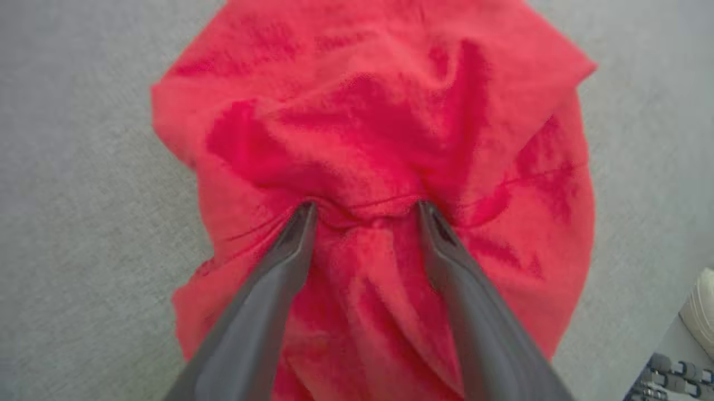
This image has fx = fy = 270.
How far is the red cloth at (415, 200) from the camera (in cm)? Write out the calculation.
Real size: about 14.2 cm
Edge pixels: (199, 200), (592, 200)
Apparent size = 592 - 199 = 393 px
Depth = focal length * real size / apparent size = 270 * 14.2 / 393 = 9.8 cm
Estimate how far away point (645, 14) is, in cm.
23.6
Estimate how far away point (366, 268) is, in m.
0.10
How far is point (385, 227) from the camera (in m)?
0.10
